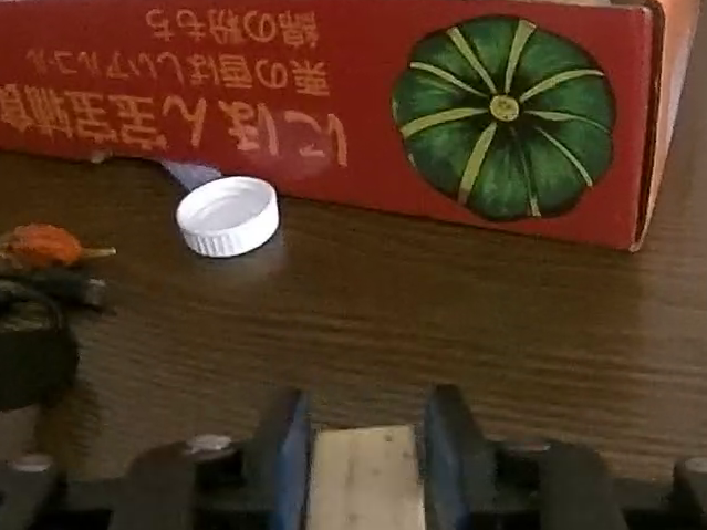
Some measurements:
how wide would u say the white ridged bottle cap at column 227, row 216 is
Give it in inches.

1.2 in

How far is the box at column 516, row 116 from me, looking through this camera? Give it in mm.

209 mm

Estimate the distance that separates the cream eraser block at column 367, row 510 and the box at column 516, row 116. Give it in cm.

11.7 cm

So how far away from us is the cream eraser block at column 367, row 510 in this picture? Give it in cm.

12.4 cm

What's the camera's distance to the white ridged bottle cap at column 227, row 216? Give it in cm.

24.7 cm

